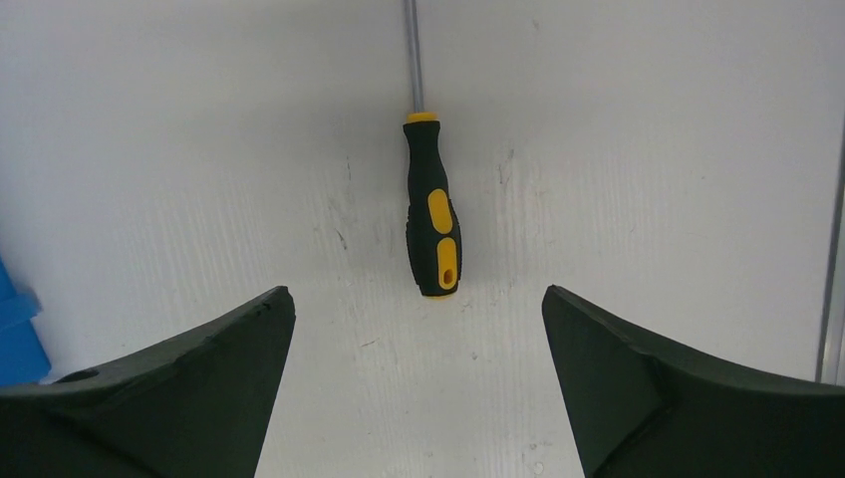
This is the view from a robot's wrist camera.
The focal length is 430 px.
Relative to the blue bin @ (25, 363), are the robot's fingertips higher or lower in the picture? higher
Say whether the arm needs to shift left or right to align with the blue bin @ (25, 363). left
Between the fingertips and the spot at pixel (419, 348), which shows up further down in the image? the spot at pixel (419, 348)
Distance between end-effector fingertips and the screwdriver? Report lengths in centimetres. about 8.3 cm
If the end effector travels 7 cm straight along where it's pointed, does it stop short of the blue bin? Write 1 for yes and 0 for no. 0
